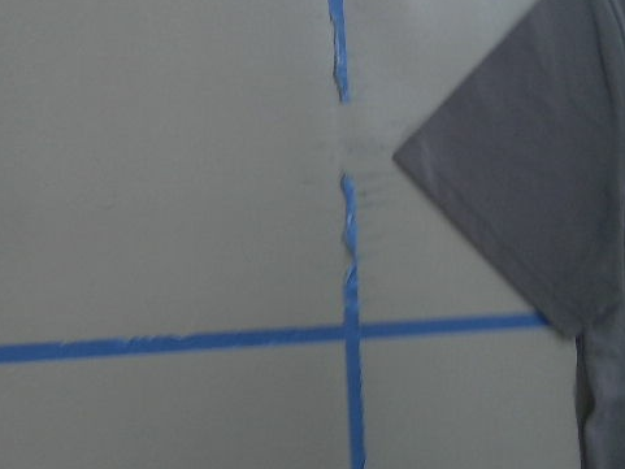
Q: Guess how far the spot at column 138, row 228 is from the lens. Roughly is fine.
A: ~36 centimeters
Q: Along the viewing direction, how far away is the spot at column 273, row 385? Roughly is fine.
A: ~36 centimeters
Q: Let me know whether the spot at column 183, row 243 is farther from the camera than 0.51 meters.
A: no
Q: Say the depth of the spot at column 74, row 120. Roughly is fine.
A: ~35 centimeters
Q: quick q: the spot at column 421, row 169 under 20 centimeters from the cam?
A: no
